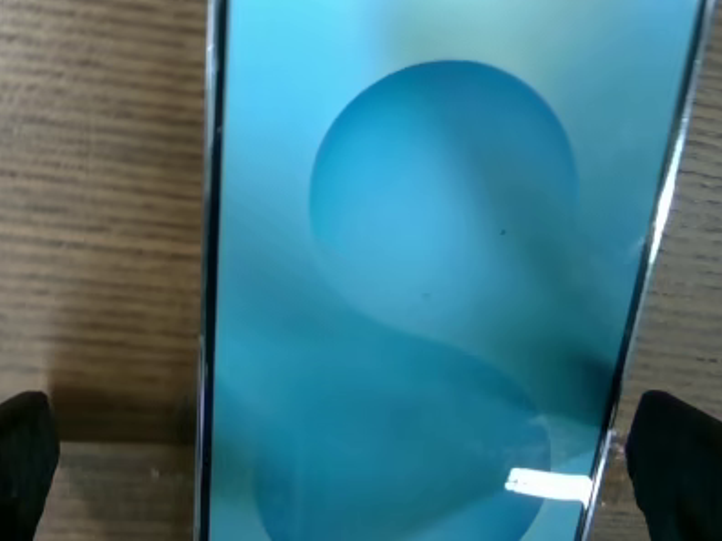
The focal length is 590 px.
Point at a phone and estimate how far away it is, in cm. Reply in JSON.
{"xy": [458, 24], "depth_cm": 8.0}
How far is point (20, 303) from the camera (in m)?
0.10
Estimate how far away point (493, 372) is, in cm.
9.6
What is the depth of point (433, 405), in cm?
9.6
